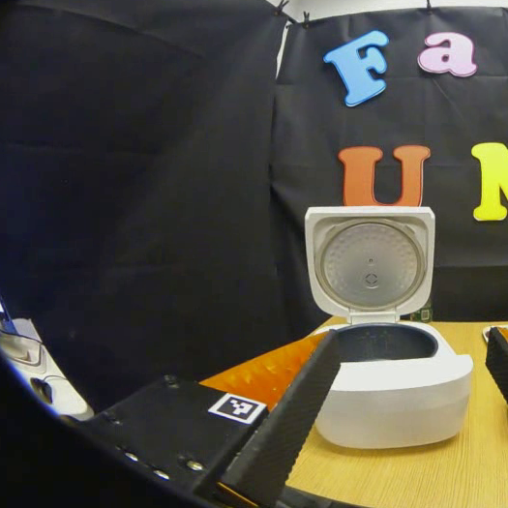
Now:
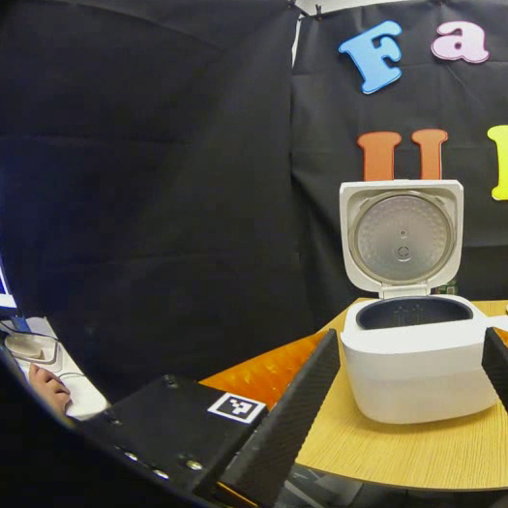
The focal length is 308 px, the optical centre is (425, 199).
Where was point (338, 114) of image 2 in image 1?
[320, 127]
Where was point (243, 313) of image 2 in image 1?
[219, 326]
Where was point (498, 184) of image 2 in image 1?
[480, 204]
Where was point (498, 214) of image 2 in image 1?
[479, 235]
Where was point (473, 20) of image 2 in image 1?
[462, 32]
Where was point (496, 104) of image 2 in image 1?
[482, 120]
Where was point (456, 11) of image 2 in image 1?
[445, 21]
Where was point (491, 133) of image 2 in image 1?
[475, 150]
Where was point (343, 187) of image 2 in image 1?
[310, 212]
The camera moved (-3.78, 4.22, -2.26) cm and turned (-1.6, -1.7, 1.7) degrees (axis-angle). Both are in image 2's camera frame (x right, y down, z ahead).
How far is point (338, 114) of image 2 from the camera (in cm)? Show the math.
In image 1: (320, 127)
Lens distortion: too large to triangulate
Estimated depth ~ 111.6 cm
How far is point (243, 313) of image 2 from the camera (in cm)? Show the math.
In image 1: (219, 326)
Lens distortion: too large to triangulate
Estimated depth ~ 80.4 cm
